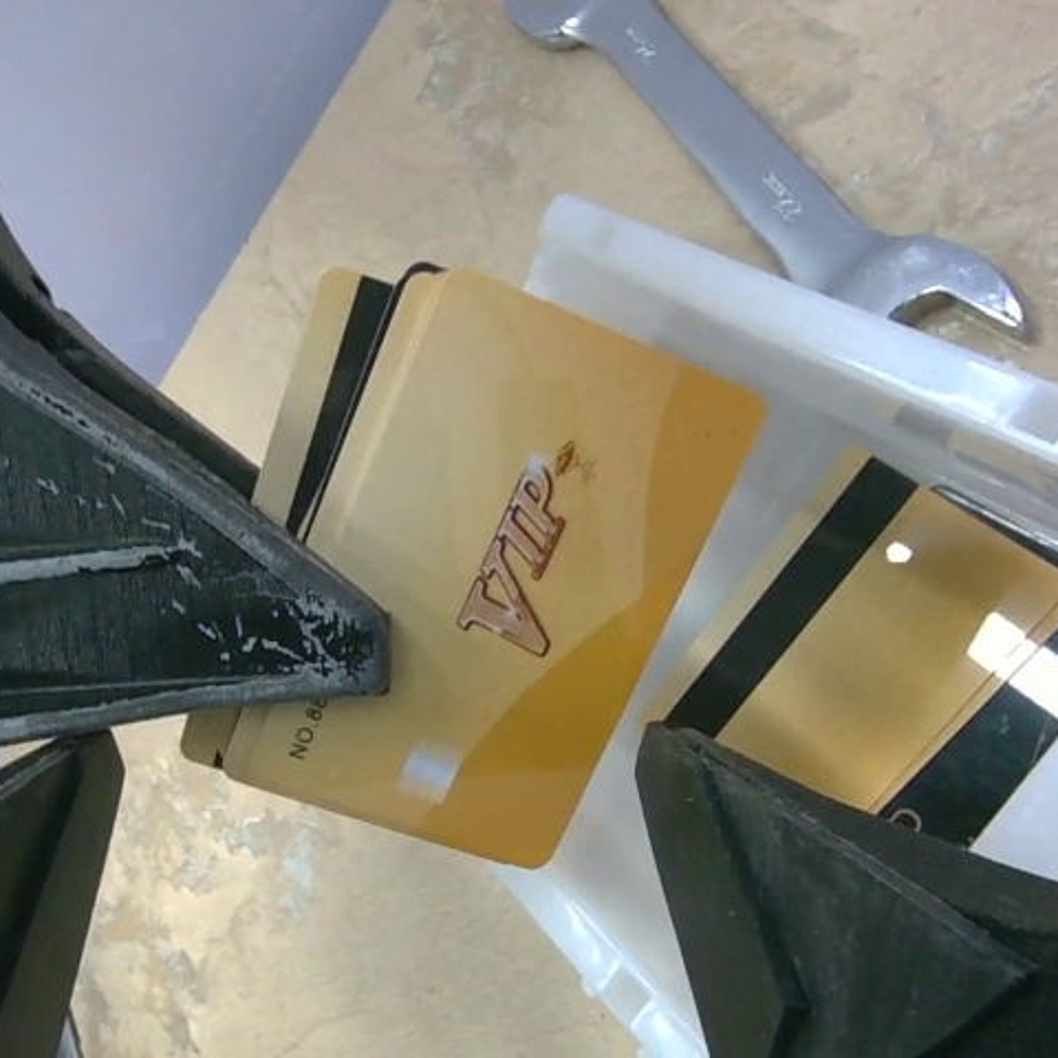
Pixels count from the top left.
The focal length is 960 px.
More than 2.8 cm wide: is that true of the gold card at (547, 446)?
[a] Yes
[b] No
a
What's the span of the gold card at (547, 446) along its longest direction?
[a] 5.4 cm
[b] 3.5 cm
[c] 13.0 cm
[d] 8.4 cm
d
What's the range from the camera to the wrench?
[a] 13.0 cm
[b] 22.5 cm
b
